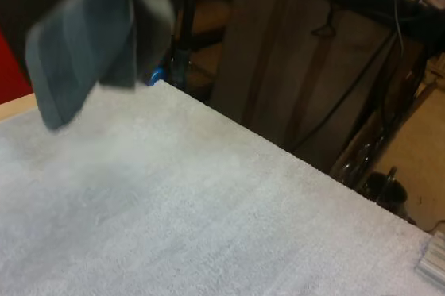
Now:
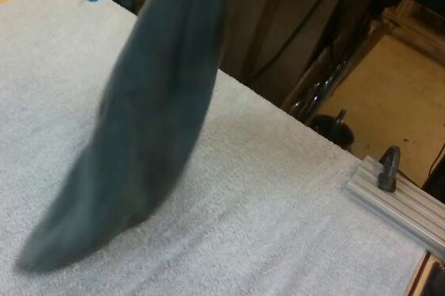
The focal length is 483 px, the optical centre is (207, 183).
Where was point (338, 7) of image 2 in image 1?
[385, 69]
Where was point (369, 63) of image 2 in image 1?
[415, 116]
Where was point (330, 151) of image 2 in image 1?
[396, 226]
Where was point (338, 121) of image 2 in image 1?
[390, 179]
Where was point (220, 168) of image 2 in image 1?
[285, 250]
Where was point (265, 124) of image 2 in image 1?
[326, 200]
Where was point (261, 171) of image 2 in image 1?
[327, 251]
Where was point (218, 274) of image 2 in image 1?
out of view
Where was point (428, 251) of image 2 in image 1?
out of view
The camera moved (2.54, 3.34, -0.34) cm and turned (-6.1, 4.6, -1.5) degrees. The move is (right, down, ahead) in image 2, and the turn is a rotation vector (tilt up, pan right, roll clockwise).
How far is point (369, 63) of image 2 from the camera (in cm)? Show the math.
In image 1: (415, 116)
Lens distortion: small
Corrected for the turn = (415, 116) rotated by (6.1, -4.6, 1.5) degrees = (376, 70)
Disparity in x = 376 - 369 = 7 px, too small to triangulate
Depth by eye ~ 205.1 cm
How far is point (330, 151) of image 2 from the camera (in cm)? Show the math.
In image 1: (396, 226)
Lens distortion: small
Corrected for the turn = (396, 226) rotated by (6.1, -4.6, 1.5) degrees = (351, 178)
Disparity in y = 178 - 151 = 27 px
Pixels from centre = 178 - 183 = -5 px
Depth = (focal length * move down - pixels from centre * move ahead) / disparity = (483 * 3.34 - (-5) * (-0.34)) / 27 = (1613.22 - 1.7) / 27 = 1611.52 / 27 = 59.7 cm
